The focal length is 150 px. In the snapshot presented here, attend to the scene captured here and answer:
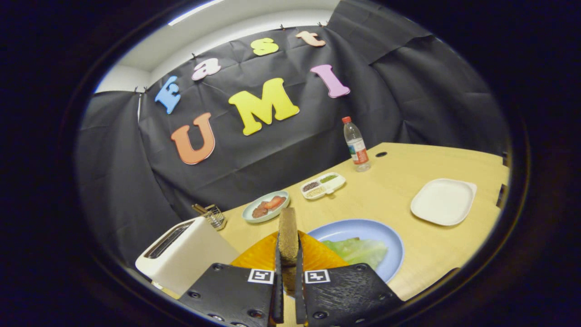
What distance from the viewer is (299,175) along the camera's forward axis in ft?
2.698

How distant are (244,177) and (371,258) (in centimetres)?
75.4

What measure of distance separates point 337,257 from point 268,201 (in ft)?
1.606

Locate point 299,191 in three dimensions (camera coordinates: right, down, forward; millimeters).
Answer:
(19, 124, 597)

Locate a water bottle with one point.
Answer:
(356, 146)

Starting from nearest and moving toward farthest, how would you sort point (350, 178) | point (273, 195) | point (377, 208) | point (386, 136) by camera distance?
point (377, 208) → point (350, 178) → point (273, 195) → point (386, 136)

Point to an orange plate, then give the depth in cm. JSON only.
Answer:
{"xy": [259, 257], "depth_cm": 8.5}

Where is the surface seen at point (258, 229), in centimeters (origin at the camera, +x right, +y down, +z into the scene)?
(-11.3, 22.5, 40.3)

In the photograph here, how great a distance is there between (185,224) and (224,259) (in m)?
0.131

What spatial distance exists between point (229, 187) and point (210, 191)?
0.431ft

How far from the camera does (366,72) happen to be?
73.9cm

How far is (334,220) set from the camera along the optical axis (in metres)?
0.316

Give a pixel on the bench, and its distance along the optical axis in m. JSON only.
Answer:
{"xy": [395, 190], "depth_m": 0.306}

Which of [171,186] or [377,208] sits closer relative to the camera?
[377,208]

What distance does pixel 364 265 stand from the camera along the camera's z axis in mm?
61

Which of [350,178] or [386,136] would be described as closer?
[350,178]

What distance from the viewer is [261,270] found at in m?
0.063

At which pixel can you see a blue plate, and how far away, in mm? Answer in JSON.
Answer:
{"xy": [363, 229], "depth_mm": 225}

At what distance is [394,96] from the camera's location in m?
0.753

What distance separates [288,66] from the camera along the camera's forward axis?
0.737 meters

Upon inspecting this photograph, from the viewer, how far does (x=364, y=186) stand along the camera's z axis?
41.1cm

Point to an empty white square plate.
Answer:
(443,200)

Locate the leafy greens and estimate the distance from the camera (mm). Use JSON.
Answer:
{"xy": [361, 250], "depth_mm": 167}
